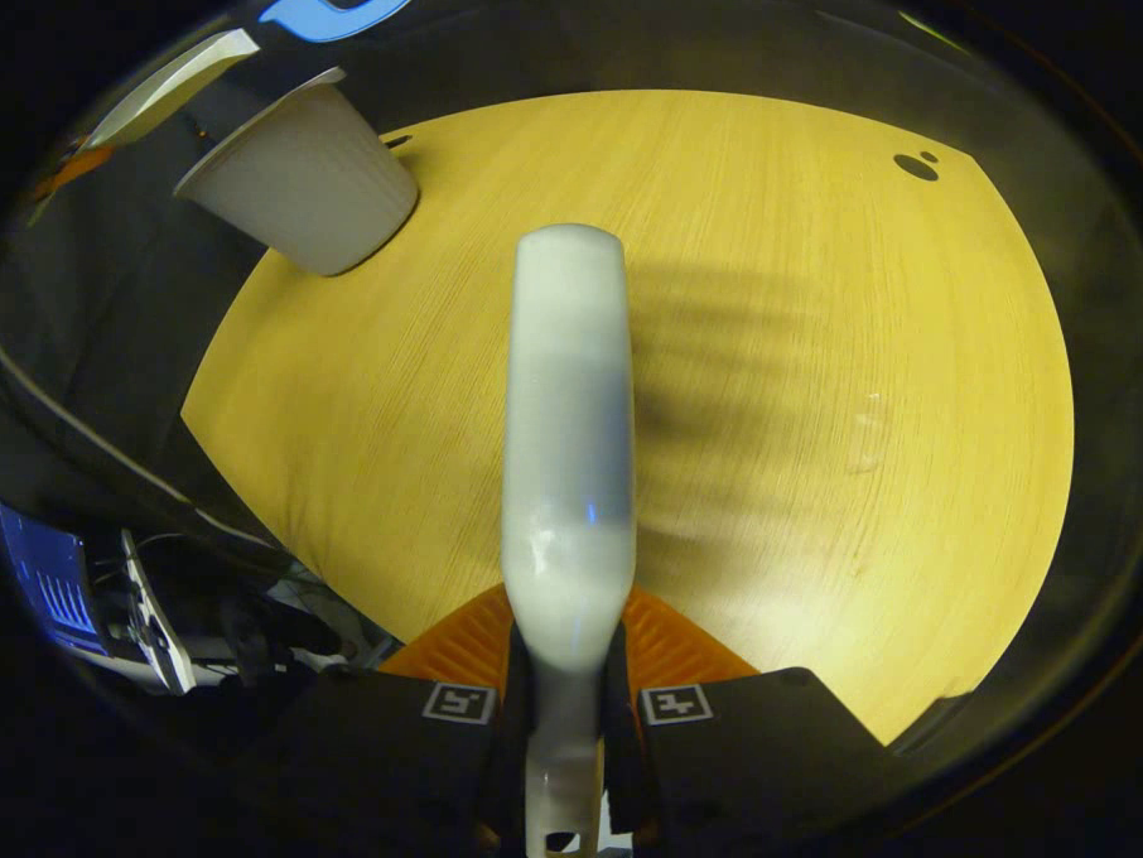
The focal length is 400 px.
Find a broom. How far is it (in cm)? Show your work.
Position in the image: (567, 429)
Edges: (501, 541), (635, 541)
Apparent size = 635 - 501 = 134 px
True size: about 3.5 cm
Distance from the camera = focal length * true size / apparent size = 400 * 3.5 / 134 = 10.4 cm
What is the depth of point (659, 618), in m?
0.11
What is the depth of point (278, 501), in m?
0.32
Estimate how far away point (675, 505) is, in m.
0.22
